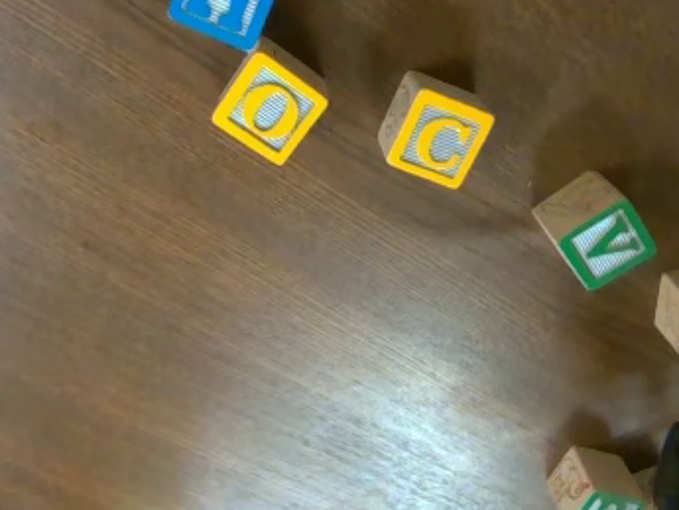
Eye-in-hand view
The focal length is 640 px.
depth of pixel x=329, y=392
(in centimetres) 32.1
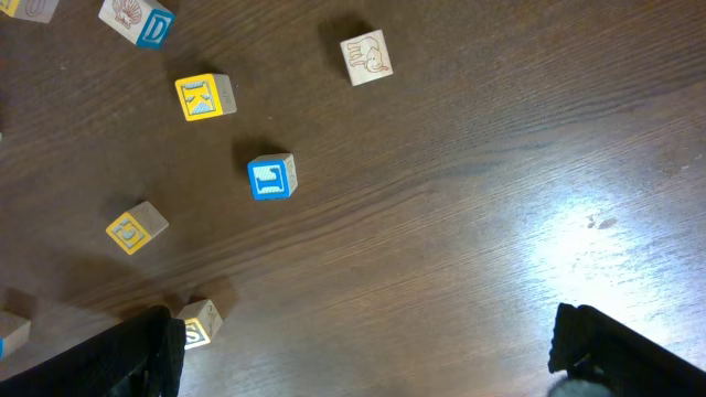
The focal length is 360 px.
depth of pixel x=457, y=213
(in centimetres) 31.3
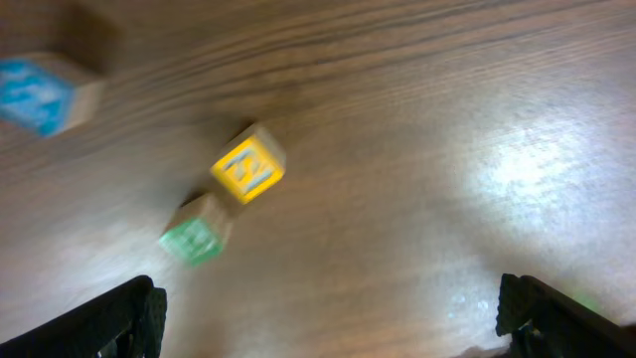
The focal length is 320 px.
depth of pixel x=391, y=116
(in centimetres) 20.9
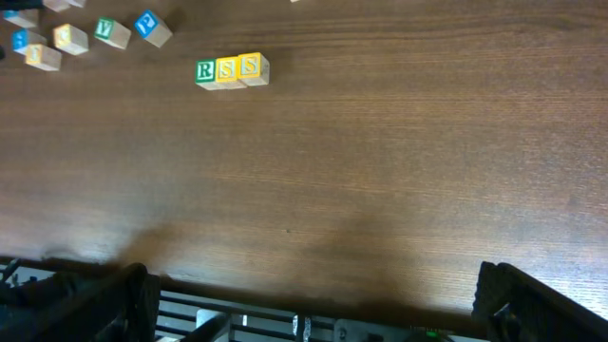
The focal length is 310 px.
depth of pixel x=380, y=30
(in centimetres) 36.8
